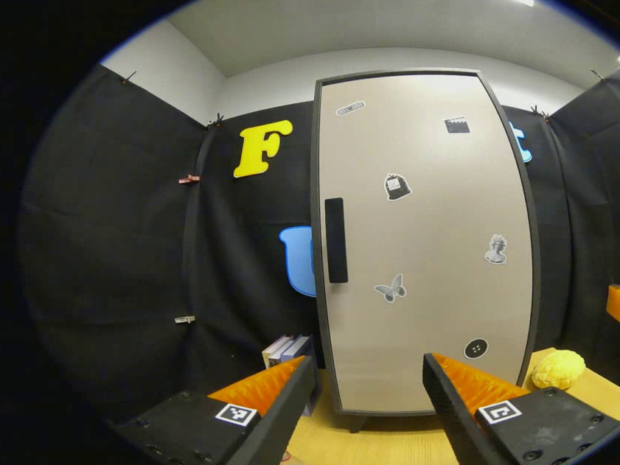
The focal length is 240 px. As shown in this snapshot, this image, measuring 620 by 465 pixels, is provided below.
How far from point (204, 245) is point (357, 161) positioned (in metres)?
0.888

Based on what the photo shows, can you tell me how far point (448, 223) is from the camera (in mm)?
316

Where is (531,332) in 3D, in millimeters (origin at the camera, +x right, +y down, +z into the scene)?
(359, 193, 228)

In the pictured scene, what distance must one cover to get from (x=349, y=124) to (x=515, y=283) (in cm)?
44.0

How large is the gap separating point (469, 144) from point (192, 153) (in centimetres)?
123.7

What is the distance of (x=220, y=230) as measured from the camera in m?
1.019

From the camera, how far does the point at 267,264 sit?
0.932 meters

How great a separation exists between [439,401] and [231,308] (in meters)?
1.020

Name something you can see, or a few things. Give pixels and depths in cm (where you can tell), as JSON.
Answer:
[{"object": "white wall", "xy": [279, 82], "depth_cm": 117.0}, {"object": "light wooden tabletop", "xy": [375, 457]}]

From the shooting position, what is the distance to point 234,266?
976 mm

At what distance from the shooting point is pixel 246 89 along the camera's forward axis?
4.048ft

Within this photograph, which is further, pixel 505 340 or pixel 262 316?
pixel 262 316

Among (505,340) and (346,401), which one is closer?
(505,340)

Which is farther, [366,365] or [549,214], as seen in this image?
[549,214]

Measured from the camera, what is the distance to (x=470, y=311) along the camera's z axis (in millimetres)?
285

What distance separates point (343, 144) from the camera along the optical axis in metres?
0.407

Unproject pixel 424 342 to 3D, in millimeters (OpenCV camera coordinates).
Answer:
(176, 204, 310)

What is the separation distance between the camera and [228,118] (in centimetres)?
119.8
